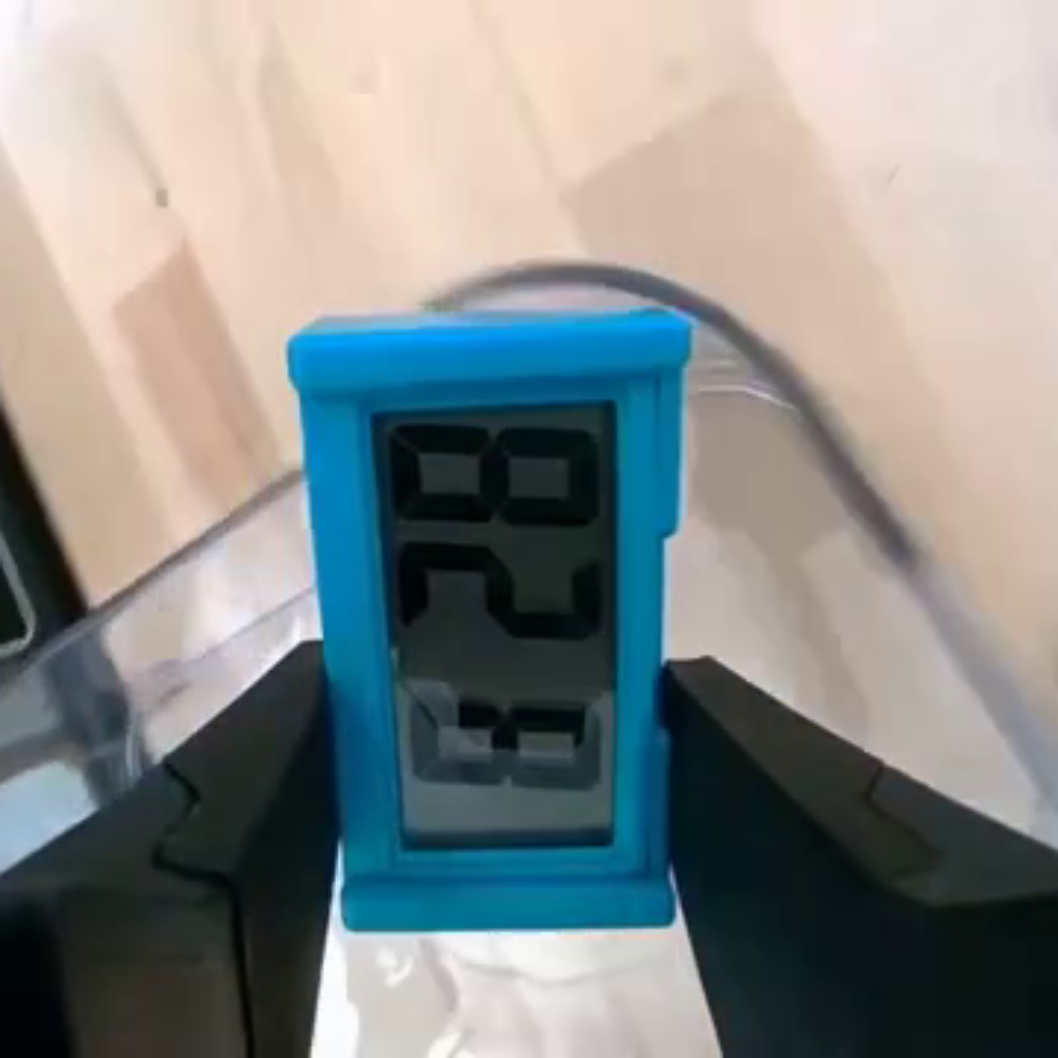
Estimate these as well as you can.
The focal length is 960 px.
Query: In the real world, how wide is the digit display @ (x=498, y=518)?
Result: 2.2 cm
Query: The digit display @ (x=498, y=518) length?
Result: 4.4 cm
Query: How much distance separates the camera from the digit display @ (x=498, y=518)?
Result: 9.1 cm
